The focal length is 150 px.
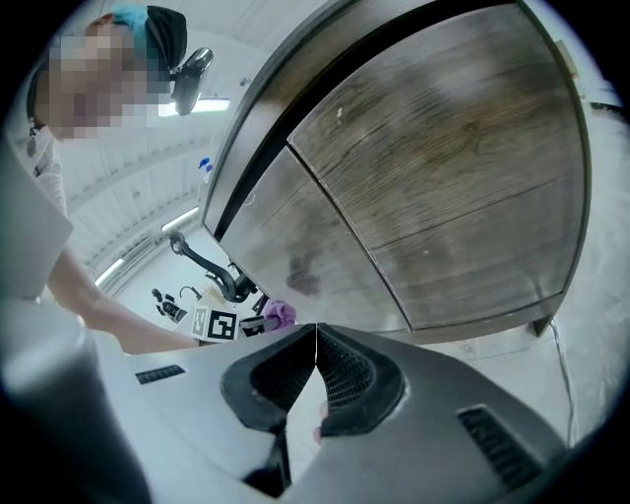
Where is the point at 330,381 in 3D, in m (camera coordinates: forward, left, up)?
(0.084, -0.009, -0.091)

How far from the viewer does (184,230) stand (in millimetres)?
3642

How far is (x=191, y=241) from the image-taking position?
3.719 metres

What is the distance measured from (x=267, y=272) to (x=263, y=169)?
0.854ft

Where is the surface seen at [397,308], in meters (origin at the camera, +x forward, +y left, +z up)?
(0.274, -0.165, -0.118)

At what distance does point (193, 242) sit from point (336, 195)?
5193 millimetres

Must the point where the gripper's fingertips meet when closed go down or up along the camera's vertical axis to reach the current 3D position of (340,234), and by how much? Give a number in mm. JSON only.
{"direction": "up", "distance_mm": 79}

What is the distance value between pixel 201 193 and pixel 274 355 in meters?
4.725

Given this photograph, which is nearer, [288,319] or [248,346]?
[248,346]

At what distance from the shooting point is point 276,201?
23.7cm

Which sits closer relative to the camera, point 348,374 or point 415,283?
point 348,374

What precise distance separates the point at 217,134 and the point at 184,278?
12.056ft

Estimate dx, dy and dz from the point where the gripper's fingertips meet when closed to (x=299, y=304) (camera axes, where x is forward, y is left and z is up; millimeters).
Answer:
(321, 45, -106)

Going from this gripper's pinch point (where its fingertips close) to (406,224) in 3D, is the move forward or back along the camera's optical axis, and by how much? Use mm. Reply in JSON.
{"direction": "forward", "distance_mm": 69}

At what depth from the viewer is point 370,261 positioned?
0.769 ft

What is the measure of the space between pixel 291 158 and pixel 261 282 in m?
0.367

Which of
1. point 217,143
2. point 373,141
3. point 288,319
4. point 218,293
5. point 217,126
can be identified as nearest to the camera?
point 373,141

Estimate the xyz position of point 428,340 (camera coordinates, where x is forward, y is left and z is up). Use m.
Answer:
(0.289, -0.280, -0.223)

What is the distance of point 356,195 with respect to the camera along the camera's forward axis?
0.594 ft

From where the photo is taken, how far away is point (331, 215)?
21.3cm

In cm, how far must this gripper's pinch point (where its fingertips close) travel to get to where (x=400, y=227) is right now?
16.3

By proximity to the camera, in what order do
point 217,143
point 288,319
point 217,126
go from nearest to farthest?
1. point 288,319
2. point 217,126
3. point 217,143

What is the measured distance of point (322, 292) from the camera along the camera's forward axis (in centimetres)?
34.1

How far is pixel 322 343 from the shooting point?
9.5 centimetres

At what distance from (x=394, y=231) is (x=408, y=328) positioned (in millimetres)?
260

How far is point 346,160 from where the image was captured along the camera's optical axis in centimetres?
16.0
